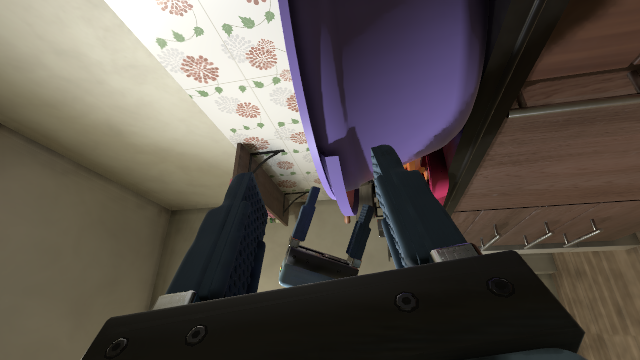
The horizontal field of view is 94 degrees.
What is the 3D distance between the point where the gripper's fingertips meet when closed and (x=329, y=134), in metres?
0.07

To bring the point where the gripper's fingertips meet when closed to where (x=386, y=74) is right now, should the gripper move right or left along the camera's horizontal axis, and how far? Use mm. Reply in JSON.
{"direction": "right", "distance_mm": 47}

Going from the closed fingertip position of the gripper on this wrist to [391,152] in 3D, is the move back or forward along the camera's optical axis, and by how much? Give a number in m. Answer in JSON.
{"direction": "back", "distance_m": 0.020}

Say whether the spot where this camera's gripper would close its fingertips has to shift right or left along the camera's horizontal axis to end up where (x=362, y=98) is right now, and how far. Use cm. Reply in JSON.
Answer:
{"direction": "right", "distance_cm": 3.2}

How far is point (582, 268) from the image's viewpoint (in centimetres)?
141.9

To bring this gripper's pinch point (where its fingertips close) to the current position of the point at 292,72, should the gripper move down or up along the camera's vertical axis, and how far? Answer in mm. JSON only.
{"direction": "up", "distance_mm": 69}

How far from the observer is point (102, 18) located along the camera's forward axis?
0.90m

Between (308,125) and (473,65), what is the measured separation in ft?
0.43

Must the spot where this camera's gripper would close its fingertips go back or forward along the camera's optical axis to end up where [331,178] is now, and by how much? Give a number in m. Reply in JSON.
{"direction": "forward", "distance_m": 0.083}

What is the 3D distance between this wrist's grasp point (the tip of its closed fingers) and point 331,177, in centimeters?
8.3

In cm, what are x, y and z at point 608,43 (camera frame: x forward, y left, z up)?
(28.9, -28.0, 13.2)

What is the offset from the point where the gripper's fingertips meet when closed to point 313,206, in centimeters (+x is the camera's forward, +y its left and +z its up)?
(24.1, 0.7, -3.4)

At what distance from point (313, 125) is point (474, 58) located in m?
0.13

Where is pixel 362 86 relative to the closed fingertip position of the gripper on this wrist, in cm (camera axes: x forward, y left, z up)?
(5.1, -3.1, 6.6)

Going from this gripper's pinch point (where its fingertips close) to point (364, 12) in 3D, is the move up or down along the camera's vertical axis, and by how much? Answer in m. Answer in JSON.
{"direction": "up", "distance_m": 0.106}

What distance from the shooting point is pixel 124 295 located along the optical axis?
6.375ft

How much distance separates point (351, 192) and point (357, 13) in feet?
0.78

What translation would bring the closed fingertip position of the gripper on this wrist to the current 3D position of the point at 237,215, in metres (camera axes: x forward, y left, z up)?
(-0.037, 0.030, -0.012)

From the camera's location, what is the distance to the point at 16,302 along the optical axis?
137.9cm

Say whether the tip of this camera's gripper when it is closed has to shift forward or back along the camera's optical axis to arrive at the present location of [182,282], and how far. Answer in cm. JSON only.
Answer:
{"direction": "back", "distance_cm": 6.4}
